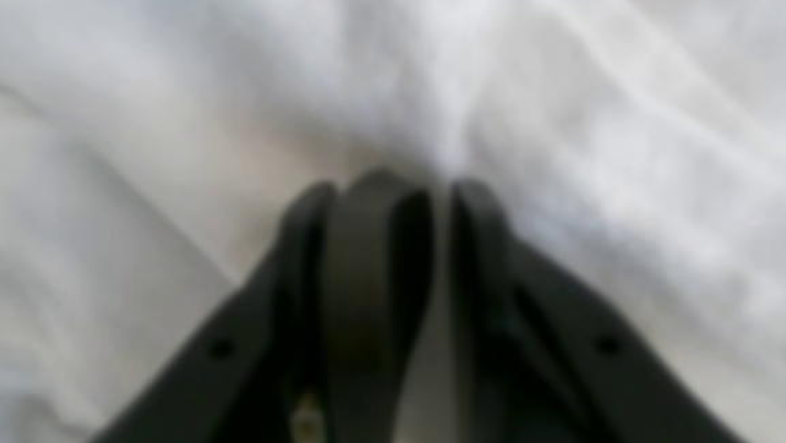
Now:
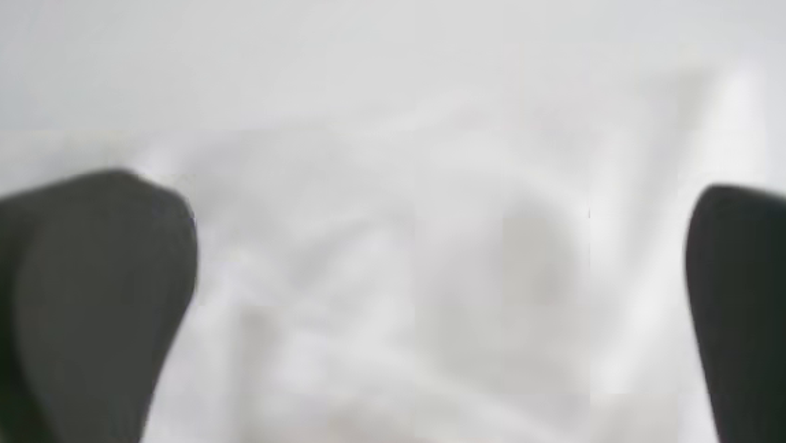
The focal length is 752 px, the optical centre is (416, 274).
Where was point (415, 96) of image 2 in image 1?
out of view
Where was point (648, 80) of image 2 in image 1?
out of view
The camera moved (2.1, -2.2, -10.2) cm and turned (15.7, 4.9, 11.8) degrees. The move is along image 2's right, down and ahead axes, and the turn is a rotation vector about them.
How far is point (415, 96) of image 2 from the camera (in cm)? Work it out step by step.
In image 1: out of view, so can't triangulate
Depth by eye ~ 23.6 cm
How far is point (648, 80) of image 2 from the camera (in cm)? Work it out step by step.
In image 1: out of view, so can't triangulate
Depth by eye ~ 21.9 cm
